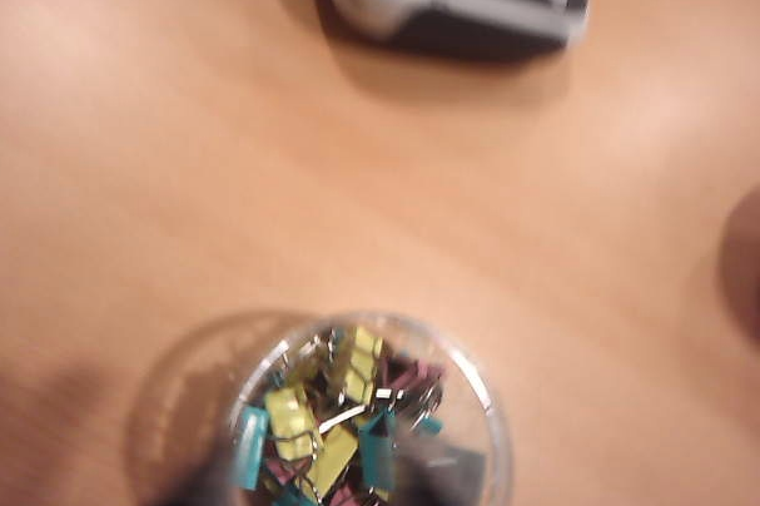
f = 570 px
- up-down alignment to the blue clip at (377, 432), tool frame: Down 91 mm.
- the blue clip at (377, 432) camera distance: 209 mm.
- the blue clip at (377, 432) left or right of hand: Right.
